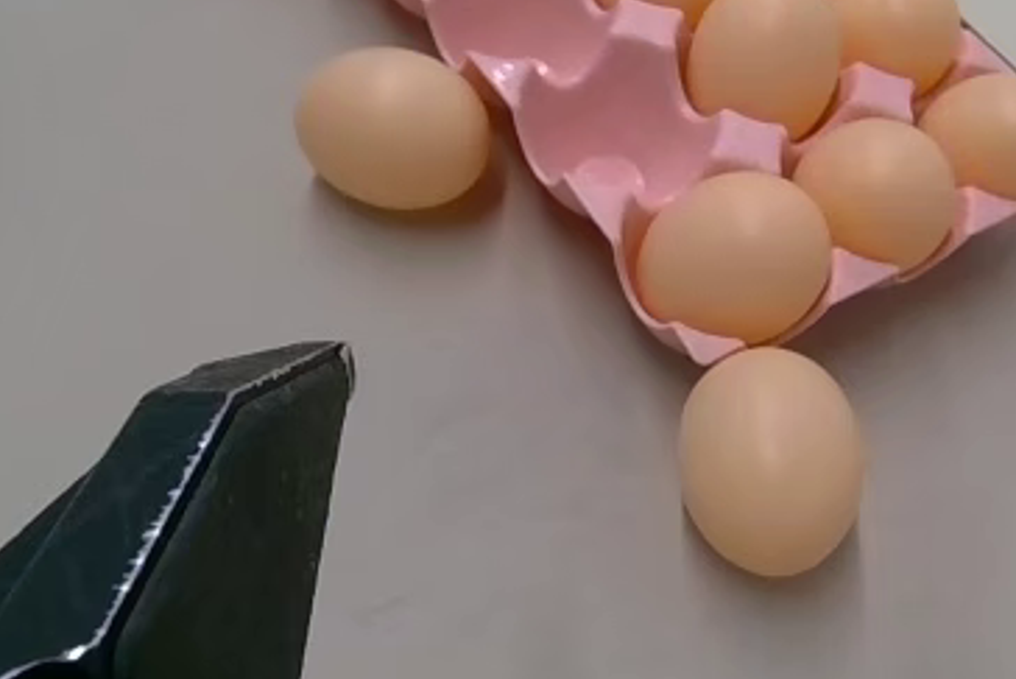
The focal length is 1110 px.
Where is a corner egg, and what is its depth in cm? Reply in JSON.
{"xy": [771, 459], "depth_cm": 21.3}
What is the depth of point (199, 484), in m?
0.067
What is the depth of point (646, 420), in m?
0.249
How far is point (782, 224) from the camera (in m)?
0.238
